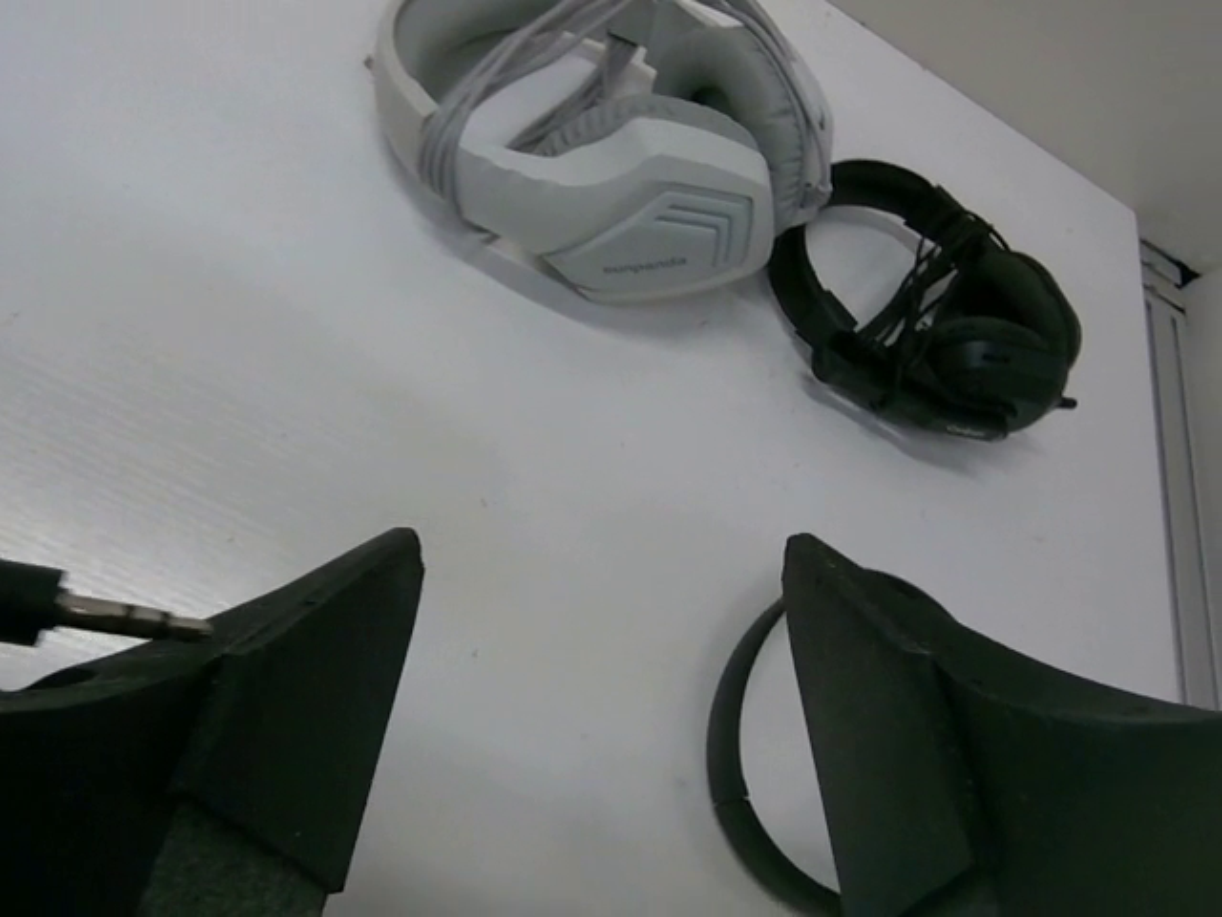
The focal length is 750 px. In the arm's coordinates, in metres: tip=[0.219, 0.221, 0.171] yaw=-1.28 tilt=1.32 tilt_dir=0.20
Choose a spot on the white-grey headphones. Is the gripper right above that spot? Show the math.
White-grey headphones: at (652, 195)
Where the gripper would land: (469, 667)
Error right in the picture ≈ 0.046 m
Error up in the picture ≈ 0.182 m
Picture right, in the arm's axes = (cos(yaw), sin(yaw)) = (cos(-1.28), sin(-1.28)) = (0.287, -0.958)
Picture up, in the arm's axes = (-sin(yaw), cos(yaw)) = (0.958, 0.287)
Move = error right * picture right + error up * picture up = 0.046 * (0.287, -0.958) + 0.182 * (0.958, 0.287) = (0.188, 0.008) m
New position = tip + move = (0.219, 0.221) + (0.188, 0.008) = (0.407, 0.229) m
Distance to move = sqrt(0.188^2 + 0.008^2) = 0.188 m
Lined up (within 0.02 m)? 0.188 >= 0.02, so no
